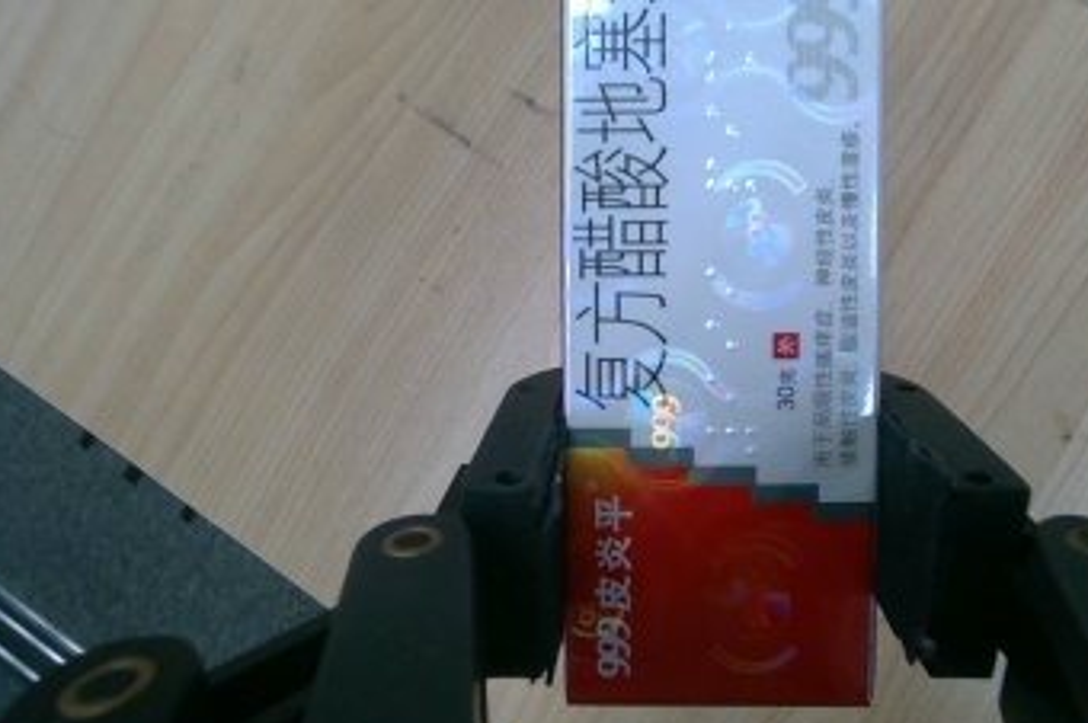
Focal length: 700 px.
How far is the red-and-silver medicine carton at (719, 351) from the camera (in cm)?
7.8
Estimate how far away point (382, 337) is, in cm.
21.8
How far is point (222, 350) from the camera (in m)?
0.227
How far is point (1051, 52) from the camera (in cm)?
18.8
